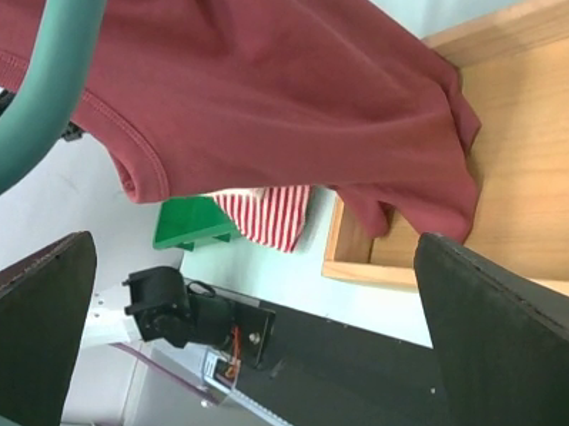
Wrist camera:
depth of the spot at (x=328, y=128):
415 mm
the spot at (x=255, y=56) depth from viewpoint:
408 mm
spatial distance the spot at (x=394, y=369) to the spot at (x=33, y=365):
444 mm
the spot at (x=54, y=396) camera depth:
122 mm
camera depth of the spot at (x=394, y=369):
513 mm
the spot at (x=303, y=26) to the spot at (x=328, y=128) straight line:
81 mm
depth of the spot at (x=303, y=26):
416 mm
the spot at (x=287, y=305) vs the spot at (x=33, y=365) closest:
the spot at (x=33, y=365)
